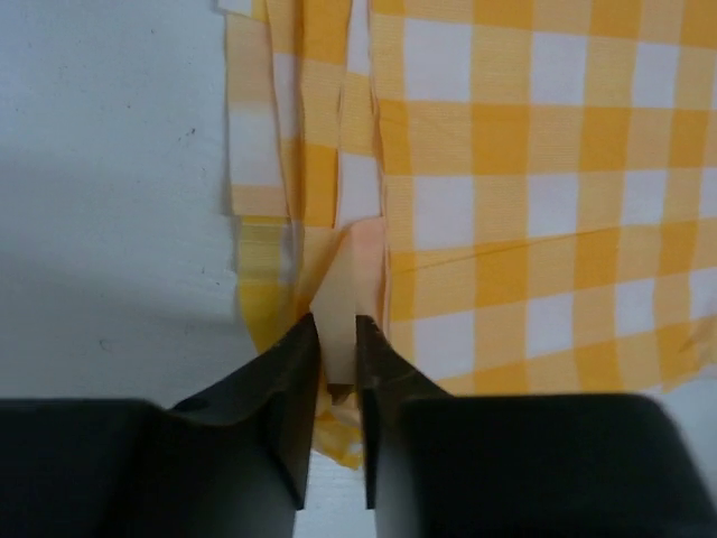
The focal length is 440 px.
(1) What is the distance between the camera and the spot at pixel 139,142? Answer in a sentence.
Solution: From the viewpoint of this photo, the spot at pixel 139,142 is 4.9 inches away.
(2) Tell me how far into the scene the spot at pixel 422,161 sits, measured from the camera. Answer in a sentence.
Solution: From the look of it, the spot at pixel 422,161 is 6.0 inches from the camera.
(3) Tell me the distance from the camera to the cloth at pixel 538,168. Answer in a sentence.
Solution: In camera coordinates, the cloth at pixel 538,168 has a depth of 6.7 inches.
